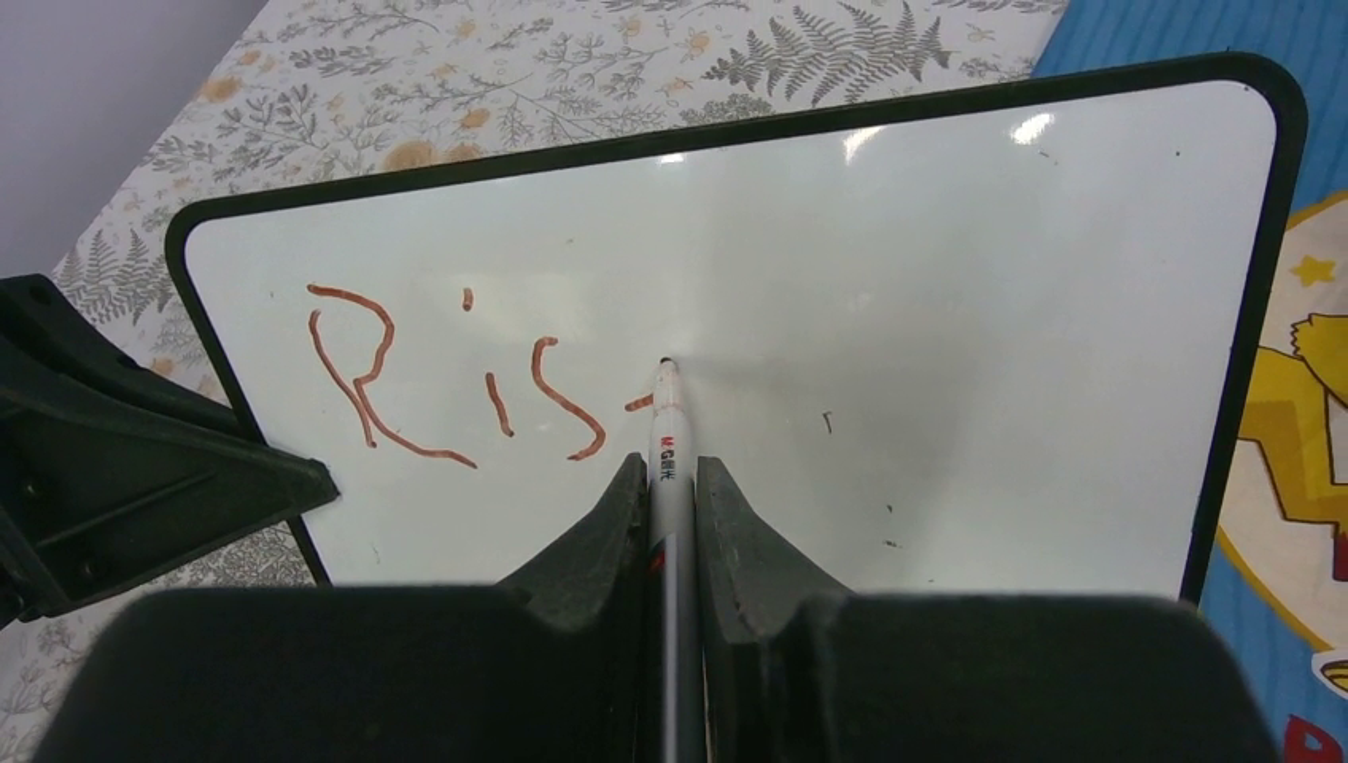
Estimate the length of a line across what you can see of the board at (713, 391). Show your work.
Physical span: about 28.8 cm
Endpoints: (286, 449), (1260, 317)
Span in the image = sqrt((1260 - 286)^2 + (449 - 317)^2) = 983 px
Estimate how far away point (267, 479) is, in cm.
22.5
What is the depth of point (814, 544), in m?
0.223
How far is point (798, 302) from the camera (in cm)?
18.7
